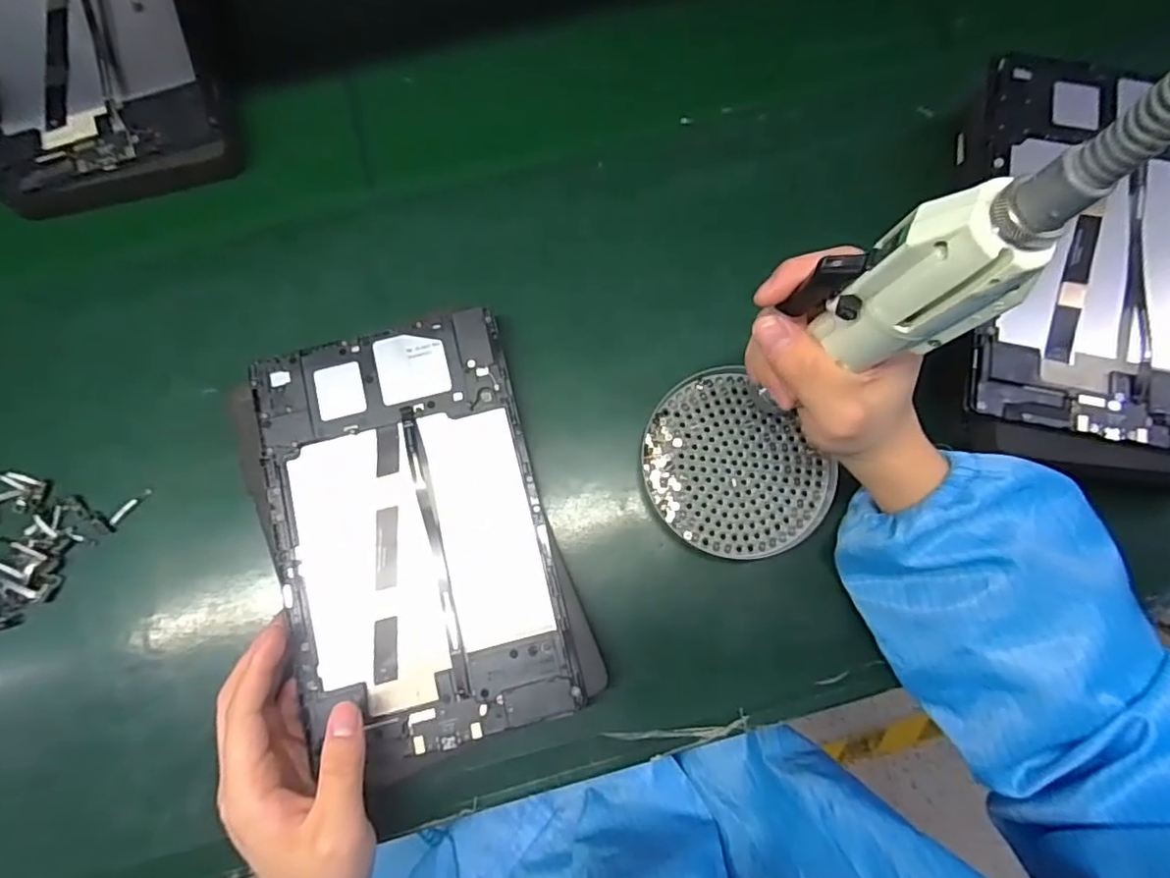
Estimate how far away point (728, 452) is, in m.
0.359
